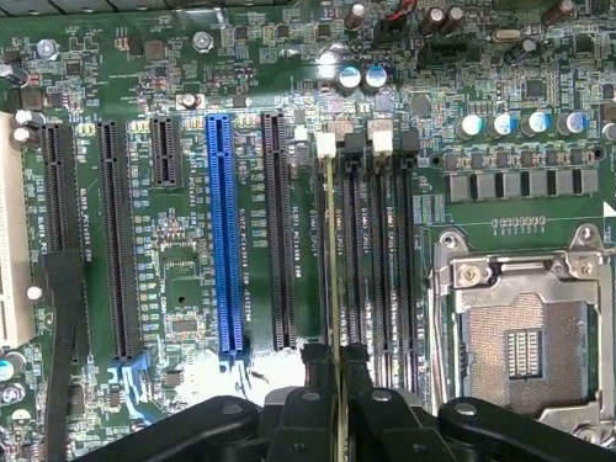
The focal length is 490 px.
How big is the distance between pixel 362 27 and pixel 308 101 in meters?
0.036

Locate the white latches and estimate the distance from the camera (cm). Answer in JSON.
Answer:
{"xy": [325, 143], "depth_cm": 17.1}

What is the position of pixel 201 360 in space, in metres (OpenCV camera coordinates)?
(-0.042, 0.051, 0.193)

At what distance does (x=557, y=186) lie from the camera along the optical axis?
0.189 m

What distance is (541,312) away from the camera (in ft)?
0.643

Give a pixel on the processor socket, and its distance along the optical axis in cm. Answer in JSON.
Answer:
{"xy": [520, 343], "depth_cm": 19.6}

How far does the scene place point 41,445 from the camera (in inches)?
7.63

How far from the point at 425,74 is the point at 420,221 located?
0.189 ft

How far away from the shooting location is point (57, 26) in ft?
0.590

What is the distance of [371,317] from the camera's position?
193 mm

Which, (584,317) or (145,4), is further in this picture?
(584,317)

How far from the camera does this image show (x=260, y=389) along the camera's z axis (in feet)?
0.638

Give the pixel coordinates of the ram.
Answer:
(333, 258)

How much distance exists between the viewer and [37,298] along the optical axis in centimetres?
18.0

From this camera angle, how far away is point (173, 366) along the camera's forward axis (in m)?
0.192

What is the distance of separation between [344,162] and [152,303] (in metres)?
0.093

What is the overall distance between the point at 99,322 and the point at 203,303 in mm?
42

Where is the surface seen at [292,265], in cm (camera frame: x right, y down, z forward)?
(-0.6, 1.3, 19.1)
